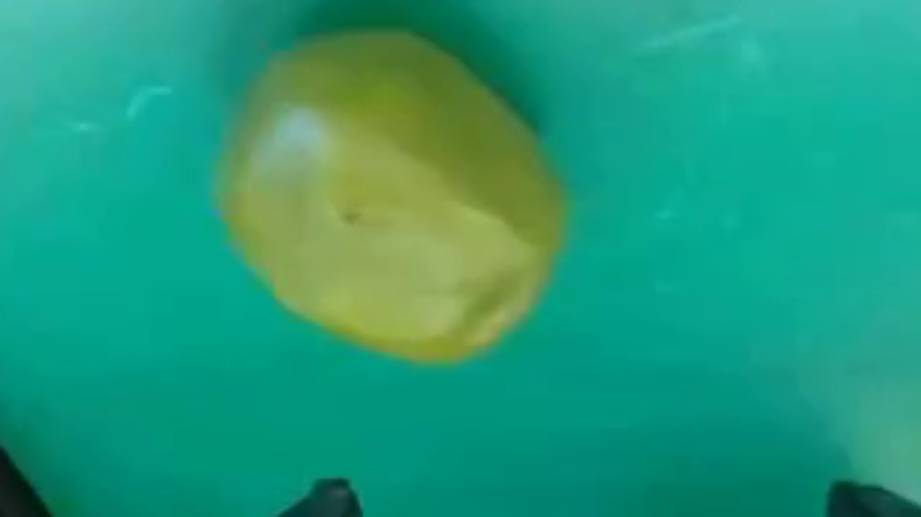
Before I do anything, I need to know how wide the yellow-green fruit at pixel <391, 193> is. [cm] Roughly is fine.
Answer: 5 centimetres
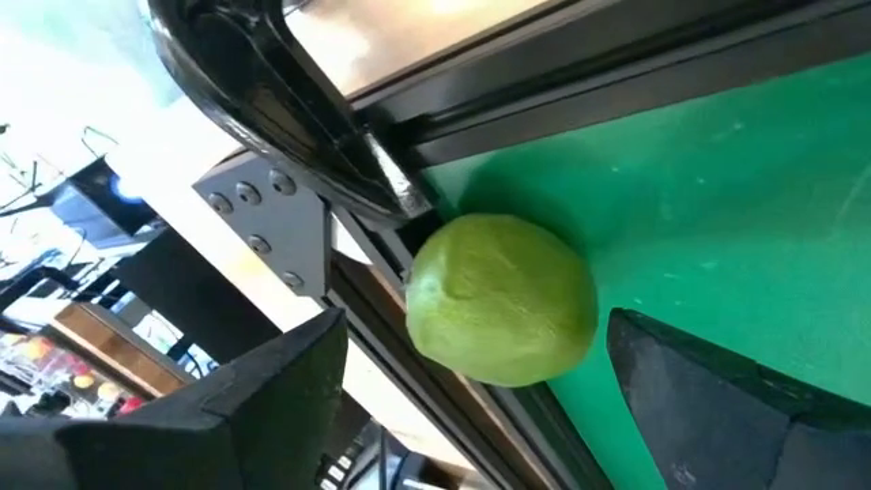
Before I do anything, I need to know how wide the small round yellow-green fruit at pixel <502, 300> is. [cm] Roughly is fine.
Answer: 5 centimetres
